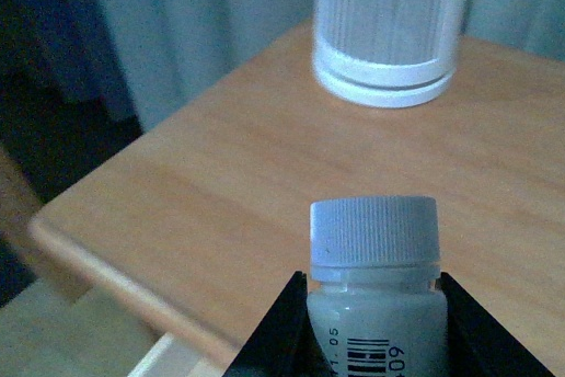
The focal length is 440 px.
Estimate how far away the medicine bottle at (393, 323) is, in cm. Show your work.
Physical span ≈ 2.5 cm
Edges: (311, 323), (446, 323)
Apparent span = 446 - 311 = 135 px
Distance = focal length * physical span / apparent span = 440 * 2.5 / 135 = 8.1 cm
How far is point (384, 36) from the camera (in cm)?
33.0
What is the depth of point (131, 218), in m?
0.27
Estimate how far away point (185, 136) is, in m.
0.33
